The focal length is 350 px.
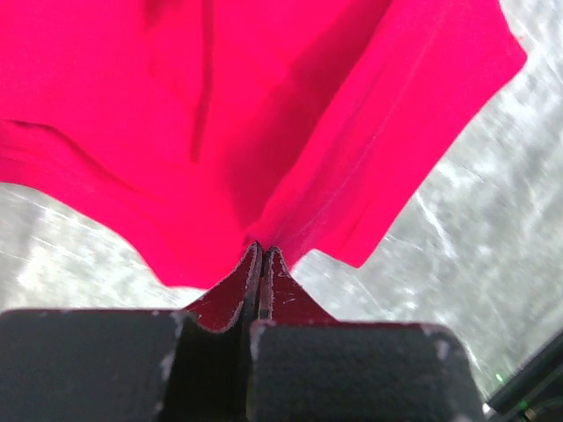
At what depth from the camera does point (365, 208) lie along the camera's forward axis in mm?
215

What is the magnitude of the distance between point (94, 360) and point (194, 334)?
0.01 metres

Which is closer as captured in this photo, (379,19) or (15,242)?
(379,19)

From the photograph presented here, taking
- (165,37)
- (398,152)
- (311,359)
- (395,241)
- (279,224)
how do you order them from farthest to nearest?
(395,241)
(398,152)
(165,37)
(279,224)
(311,359)

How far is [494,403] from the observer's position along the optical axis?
0.29 m

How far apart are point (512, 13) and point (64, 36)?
0.25m

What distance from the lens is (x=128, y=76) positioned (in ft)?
0.63

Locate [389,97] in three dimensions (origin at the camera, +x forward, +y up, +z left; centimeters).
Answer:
(18.7, 6.3, -6.0)

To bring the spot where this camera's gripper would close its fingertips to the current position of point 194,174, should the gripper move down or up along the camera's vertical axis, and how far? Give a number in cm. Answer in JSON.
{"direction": "up", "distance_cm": 4.1}

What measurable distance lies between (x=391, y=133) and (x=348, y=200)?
46mm

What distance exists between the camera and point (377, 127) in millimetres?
192

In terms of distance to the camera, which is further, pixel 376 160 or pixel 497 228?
pixel 497 228

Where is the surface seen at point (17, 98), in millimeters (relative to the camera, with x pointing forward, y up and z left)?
(190, 64, 146)

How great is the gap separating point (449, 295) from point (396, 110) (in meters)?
0.14

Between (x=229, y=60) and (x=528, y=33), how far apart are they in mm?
174

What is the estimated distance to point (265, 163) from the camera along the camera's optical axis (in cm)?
21.1

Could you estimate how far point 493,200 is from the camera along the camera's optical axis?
23.0 cm

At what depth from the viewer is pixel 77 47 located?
184 mm

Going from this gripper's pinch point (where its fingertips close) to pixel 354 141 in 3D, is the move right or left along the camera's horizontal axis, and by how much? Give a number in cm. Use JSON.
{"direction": "right", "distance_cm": 4.5}

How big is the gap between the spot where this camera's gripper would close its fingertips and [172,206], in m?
0.09

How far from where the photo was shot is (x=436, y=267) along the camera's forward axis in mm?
244

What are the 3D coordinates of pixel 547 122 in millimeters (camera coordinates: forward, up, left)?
(215, 57, -169)

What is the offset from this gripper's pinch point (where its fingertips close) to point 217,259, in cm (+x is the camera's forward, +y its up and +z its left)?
(7.8, -1.3, 3.5)

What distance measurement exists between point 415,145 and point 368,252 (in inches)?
2.95

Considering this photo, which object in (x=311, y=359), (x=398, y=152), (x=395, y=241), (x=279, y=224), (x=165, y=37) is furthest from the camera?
(x=395, y=241)

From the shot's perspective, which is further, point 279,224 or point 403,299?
point 403,299

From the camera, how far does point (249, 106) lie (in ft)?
0.66
